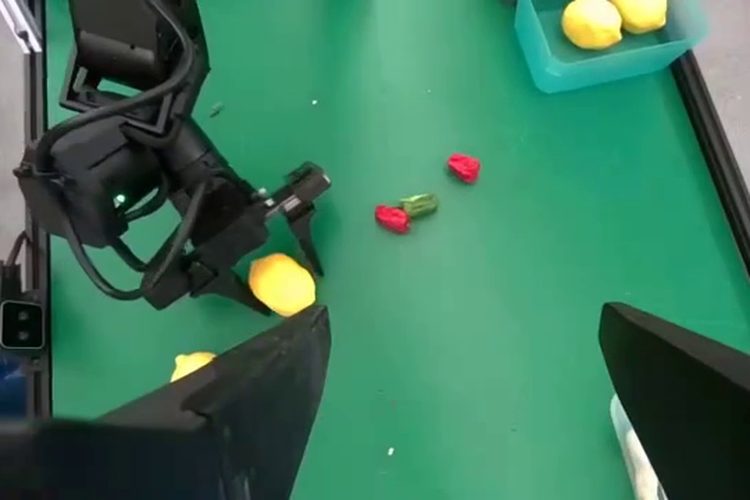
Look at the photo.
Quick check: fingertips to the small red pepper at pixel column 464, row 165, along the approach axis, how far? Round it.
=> 39 centimeters.
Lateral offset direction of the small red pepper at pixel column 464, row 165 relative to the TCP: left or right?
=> Right.
